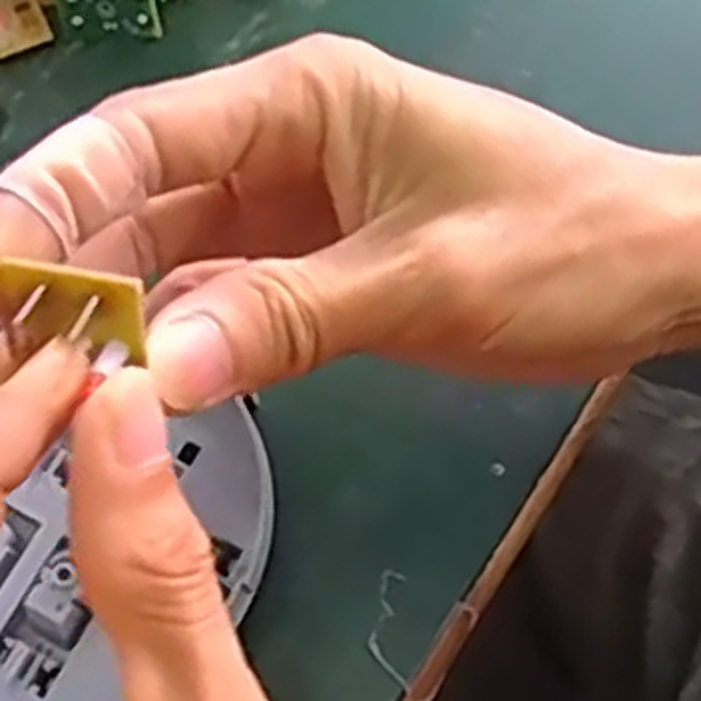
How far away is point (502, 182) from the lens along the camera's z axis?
0.223m

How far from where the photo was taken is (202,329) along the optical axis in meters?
0.207

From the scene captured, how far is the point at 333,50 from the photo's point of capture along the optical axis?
22.8 centimetres

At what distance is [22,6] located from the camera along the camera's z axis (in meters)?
0.378

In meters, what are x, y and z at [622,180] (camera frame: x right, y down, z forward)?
(0.054, -0.034, 0.231)

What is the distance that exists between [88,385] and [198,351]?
0.070 feet

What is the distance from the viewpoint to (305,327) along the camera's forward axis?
21.6cm

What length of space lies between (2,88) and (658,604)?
353mm

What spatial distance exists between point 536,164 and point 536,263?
0.067 ft

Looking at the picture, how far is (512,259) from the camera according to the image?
219mm

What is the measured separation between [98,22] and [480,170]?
199 millimetres

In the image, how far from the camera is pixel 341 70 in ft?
0.735

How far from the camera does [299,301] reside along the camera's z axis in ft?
0.705

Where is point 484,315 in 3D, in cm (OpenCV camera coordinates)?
(2.5, -0.7, 22.1)

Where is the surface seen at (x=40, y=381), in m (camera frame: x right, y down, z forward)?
(-0.047, 0.005, 0.186)

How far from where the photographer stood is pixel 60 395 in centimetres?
18.9
